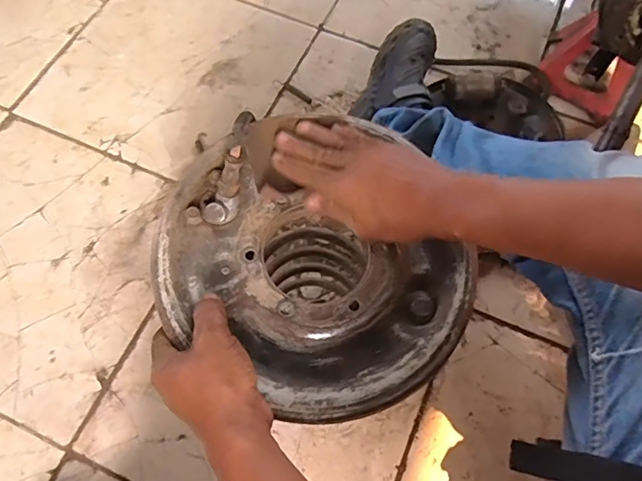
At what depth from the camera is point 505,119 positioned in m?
0.812

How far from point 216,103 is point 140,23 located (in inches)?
9.44

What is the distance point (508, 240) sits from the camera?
0.349 metres

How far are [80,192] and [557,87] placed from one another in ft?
2.689

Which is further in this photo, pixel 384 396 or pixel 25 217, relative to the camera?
pixel 25 217

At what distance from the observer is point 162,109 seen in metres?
0.844

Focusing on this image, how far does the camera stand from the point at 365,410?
378 mm

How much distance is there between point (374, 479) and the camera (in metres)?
0.639

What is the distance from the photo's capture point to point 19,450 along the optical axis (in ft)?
2.107

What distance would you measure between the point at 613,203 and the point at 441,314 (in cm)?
15.8

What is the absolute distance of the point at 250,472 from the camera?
30.3 cm

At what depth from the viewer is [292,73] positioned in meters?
0.884

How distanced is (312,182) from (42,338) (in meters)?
0.517

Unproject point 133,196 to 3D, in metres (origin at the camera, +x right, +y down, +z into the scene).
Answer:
(-0.299, -0.070, 0.788)

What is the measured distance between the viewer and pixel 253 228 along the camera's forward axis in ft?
1.421

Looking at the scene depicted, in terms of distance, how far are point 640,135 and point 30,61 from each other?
42.41 inches

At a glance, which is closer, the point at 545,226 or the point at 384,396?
the point at 545,226

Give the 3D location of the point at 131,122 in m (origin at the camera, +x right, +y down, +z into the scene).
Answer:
(-0.318, -0.198, 0.827)

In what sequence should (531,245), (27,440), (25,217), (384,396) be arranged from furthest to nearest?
(25,217), (27,440), (384,396), (531,245)

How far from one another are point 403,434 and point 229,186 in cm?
42.6

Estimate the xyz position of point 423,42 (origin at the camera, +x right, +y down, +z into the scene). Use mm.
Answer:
(161, -310, 774)

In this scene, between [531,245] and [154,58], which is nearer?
[531,245]

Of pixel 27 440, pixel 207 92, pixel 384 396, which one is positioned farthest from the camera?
pixel 207 92
